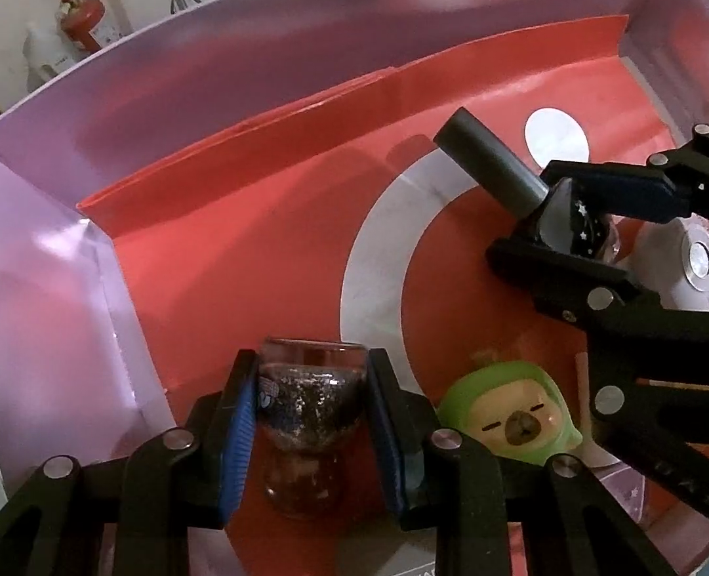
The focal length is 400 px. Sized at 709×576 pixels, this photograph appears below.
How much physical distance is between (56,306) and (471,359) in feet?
0.44

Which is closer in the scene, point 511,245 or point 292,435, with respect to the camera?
point 292,435

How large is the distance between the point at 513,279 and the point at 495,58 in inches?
3.39

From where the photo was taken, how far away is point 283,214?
0.449 feet

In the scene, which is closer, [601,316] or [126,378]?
[601,316]

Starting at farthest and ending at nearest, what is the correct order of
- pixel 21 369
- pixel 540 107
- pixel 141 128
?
pixel 540 107 > pixel 141 128 > pixel 21 369

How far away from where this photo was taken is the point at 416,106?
14.0cm

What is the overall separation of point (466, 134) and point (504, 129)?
3.5 cm

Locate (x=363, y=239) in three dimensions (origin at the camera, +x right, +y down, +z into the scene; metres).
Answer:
(0.003, -0.016, 0.137)

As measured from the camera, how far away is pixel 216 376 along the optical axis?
0.13 metres

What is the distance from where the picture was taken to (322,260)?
136 millimetres

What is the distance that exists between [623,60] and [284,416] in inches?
9.65

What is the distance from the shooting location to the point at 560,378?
132 millimetres

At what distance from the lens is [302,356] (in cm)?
10.5

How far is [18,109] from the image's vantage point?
72 millimetres

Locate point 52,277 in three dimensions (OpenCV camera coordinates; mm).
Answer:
(-91, -2, 99)

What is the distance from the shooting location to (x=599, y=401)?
7.5 centimetres
